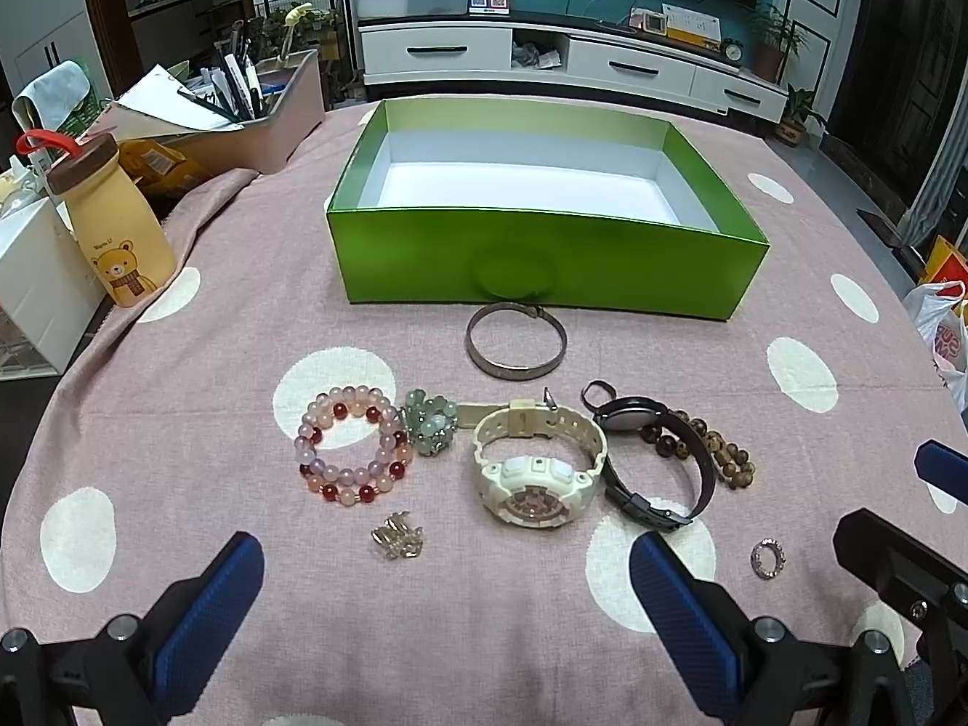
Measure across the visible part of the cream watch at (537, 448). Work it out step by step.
Real size ≈ 6.3 cm
Opposite edges: (526, 400), (557, 527)
Size in pixels = √((557 − 526)² + (527 − 400)²) = 131 px
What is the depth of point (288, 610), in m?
0.184
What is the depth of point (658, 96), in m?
1.461
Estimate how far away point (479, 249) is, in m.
0.245
